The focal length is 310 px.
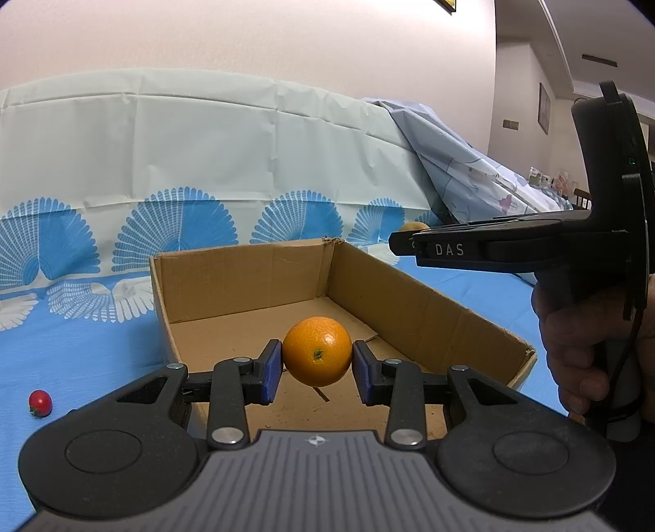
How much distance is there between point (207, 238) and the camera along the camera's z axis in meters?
0.610

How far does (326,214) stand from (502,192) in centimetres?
58.5

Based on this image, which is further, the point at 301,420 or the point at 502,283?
the point at 502,283

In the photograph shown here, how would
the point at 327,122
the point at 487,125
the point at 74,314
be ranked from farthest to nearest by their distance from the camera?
the point at 487,125 → the point at 327,122 → the point at 74,314

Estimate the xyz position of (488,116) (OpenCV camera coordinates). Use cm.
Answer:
(111.8, -103.9, 159.8)

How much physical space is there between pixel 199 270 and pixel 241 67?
64.2 cm

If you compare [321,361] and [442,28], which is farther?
[442,28]

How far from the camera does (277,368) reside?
0.124 meters

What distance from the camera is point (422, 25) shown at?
100.2cm

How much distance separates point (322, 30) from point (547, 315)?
3.416 ft

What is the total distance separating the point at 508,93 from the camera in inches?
85.86

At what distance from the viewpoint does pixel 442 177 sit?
3.229ft

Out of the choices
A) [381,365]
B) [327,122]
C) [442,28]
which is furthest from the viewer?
[442,28]

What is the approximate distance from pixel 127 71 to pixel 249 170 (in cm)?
36.5

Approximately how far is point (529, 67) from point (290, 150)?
9.957ft

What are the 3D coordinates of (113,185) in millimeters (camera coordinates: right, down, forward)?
(-386, -166, 459)

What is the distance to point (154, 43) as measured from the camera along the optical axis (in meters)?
0.511

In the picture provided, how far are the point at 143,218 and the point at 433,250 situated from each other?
1.765 feet

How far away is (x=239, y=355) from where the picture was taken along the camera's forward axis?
35.8 cm

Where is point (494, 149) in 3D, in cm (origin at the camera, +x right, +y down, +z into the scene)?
(172.8, -123.0, 247.0)

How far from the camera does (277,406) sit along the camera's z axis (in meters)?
0.297

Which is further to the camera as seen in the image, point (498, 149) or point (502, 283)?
point (498, 149)

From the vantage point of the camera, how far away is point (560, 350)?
0.129m
